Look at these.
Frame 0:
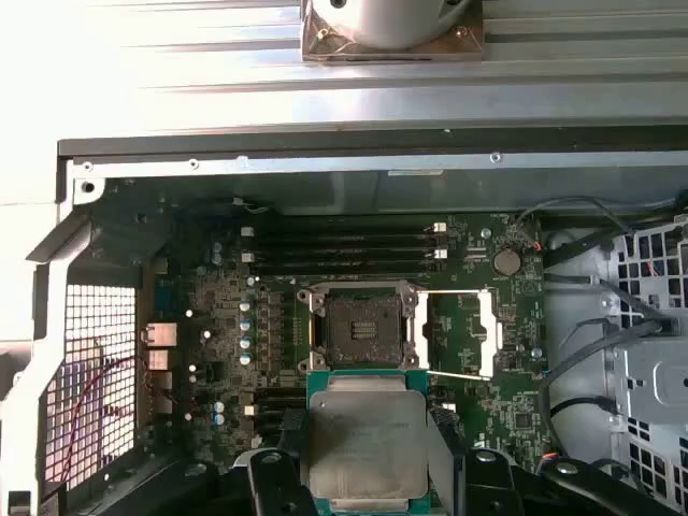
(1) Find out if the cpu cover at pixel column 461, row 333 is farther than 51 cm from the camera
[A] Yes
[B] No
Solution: B
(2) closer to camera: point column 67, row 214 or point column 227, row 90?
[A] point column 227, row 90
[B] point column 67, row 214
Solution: B
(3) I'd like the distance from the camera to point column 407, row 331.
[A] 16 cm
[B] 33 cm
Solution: B
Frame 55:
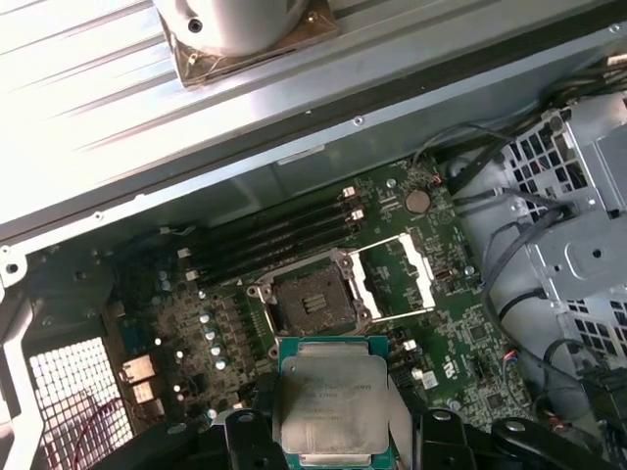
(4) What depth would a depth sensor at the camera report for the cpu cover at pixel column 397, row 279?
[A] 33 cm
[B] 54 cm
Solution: A
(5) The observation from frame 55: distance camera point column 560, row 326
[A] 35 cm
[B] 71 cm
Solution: A
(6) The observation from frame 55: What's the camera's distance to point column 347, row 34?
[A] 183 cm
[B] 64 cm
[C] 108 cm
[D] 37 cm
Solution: D
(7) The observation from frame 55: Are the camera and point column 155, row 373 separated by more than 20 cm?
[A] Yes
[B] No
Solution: A
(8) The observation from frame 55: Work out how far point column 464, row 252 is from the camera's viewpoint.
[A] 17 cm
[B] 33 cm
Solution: B
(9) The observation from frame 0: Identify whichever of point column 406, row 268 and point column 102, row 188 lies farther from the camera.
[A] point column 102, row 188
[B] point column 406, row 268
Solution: B
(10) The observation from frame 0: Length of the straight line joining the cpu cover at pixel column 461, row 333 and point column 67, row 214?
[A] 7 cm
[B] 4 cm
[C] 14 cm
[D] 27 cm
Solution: D
